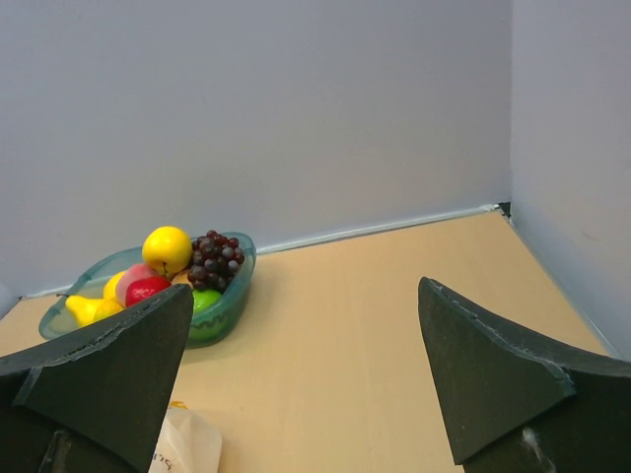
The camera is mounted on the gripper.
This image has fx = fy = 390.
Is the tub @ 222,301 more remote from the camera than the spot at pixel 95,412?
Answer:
yes
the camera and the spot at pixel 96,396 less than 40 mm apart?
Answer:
no
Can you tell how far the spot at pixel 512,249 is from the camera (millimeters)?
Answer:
648
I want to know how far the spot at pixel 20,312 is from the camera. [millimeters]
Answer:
867
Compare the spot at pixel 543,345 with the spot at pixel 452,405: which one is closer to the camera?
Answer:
spot at pixel 543,345
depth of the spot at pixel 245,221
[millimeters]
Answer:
810
